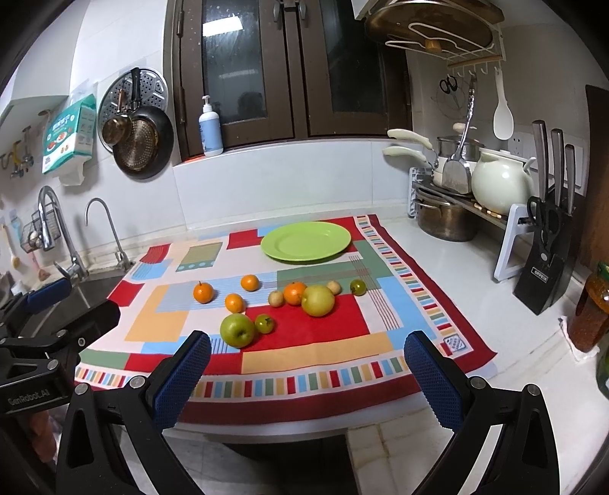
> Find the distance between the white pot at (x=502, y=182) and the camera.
Roughly 318 millimetres.
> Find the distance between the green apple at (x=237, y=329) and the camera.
Roughly 297 millimetres.
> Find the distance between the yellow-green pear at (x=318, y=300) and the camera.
Roughly 340 millimetres.
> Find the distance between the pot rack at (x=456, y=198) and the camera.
Roughly 470 millimetres.
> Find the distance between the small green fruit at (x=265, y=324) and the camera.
Roughly 328 millimetres.
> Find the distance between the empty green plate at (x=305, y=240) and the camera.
Roughly 603 millimetres.
